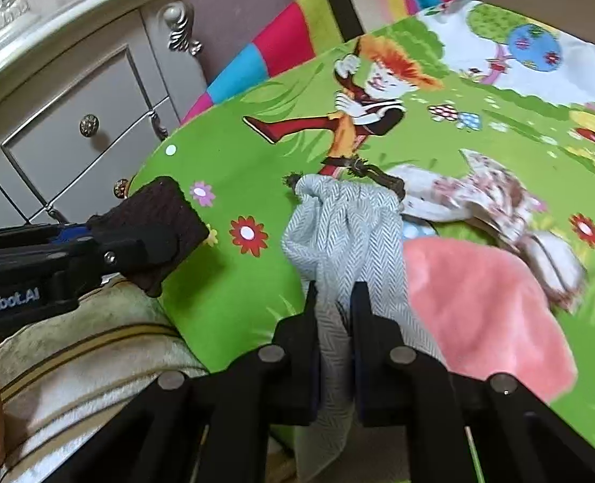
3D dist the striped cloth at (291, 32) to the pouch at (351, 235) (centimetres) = 27.2
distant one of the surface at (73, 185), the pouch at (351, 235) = surface at (73, 185)
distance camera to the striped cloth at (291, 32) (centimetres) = 29.4
